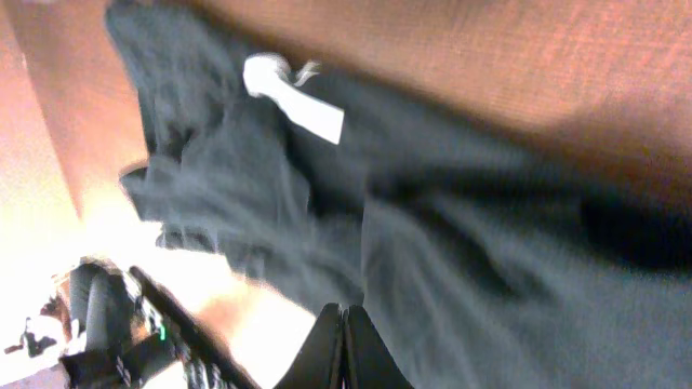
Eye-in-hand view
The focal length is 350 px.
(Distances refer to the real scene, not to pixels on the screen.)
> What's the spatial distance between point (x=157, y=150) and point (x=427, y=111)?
approximately 10.3 in
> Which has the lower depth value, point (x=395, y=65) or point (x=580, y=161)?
point (x=580, y=161)
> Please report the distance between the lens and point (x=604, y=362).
approximately 4.8 in
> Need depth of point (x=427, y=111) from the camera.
approximately 6.5 in
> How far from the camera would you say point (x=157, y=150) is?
approximately 12.6 in
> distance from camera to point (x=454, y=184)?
approximately 6.4 in
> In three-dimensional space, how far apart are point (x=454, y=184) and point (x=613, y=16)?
approximately 3.2 in
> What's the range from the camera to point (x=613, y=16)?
approximately 4.5 in
